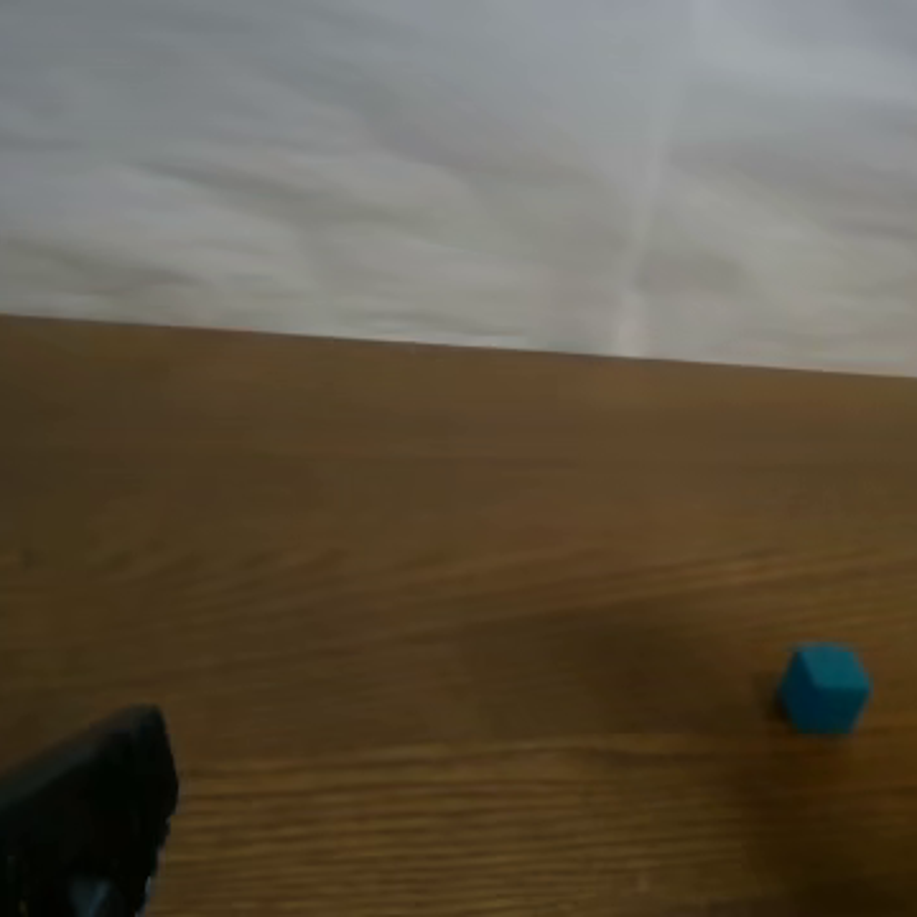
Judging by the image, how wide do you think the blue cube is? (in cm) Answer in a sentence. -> I'd put it at 3.7 cm.
